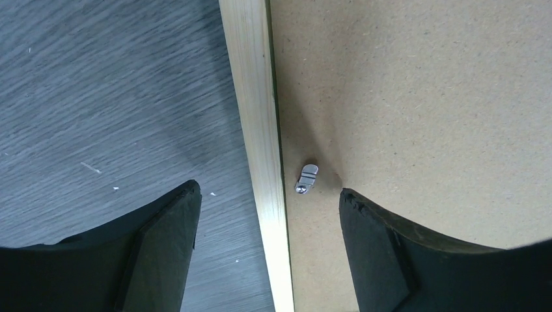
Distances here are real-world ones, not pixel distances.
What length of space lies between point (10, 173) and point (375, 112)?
195 millimetres

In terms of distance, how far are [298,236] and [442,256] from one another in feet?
0.430

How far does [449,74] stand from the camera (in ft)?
0.389

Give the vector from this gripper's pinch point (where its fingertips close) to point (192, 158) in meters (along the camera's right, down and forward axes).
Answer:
(-0.042, -0.017, 0.003)

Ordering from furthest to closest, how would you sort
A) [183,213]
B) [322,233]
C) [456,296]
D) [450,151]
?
[322,233] → [450,151] → [183,213] → [456,296]

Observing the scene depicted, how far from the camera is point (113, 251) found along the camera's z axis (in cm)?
6.8

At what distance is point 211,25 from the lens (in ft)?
0.367

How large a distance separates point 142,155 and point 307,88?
0.094m

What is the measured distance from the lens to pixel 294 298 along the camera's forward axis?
234mm

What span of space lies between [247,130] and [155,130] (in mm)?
51

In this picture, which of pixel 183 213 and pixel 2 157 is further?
pixel 2 157

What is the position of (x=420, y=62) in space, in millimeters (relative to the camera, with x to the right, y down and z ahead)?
(59, -39, 115)

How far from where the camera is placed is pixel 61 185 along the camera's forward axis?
160 millimetres

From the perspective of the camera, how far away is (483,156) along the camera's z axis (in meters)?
0.146

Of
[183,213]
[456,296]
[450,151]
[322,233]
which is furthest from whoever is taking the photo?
[322,233]

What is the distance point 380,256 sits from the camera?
0.091 m

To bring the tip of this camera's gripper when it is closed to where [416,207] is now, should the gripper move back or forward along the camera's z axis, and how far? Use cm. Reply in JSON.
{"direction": "forward", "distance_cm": 2.0}

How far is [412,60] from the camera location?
114 millimetres

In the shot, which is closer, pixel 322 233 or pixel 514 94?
pixel 514 94

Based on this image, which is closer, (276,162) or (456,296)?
(456,296)

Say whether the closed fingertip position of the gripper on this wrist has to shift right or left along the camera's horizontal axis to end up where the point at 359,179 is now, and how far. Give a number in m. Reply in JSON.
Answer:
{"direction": "right", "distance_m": 0.049}

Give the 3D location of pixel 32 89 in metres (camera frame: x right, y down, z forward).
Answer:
(-0.109, -0.030, 0.124)

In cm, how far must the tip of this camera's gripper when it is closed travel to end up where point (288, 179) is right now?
1.2

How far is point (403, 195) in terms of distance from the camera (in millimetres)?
162

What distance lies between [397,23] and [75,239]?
12.7 centimetres

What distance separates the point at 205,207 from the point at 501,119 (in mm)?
166

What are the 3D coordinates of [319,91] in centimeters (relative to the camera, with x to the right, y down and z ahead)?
(1.9, -2.8, 12.2)
